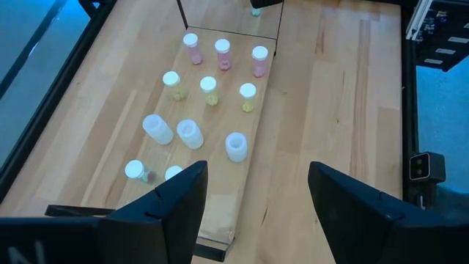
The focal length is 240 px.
Pushing the white bottle @ 155,125 from its right side in the image, would it travel toward the edge or the middle of the photo? -> the edge
Sorting the white cap @ 222,44 and the white bottle @ 155,125 by pixel row counted from the top, smallest first, which ends up first in the list: the white bottle @ 155,125 or the white cap @ 222,44? -> the white cap
Which side, right or left, should the arm veer to avoid clipping the white bottle @ 155,125? -> right
